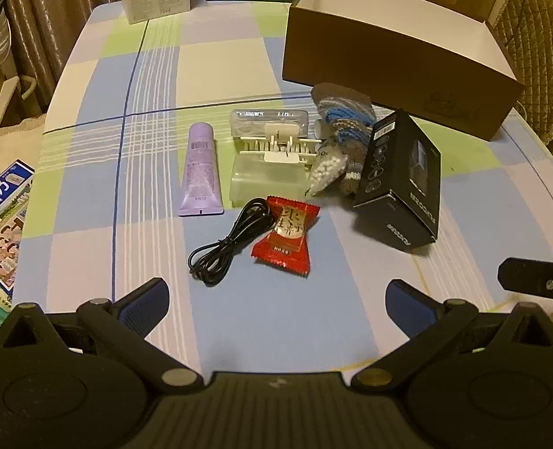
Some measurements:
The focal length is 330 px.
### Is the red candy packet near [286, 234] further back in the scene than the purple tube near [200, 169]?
no

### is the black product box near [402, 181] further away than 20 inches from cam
no

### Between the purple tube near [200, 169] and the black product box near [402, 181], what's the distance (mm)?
196 millimeters

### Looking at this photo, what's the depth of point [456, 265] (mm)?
309 millimeters

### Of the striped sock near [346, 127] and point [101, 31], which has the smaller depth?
the striped sock near [346, 127]

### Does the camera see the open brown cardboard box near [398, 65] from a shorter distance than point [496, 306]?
no

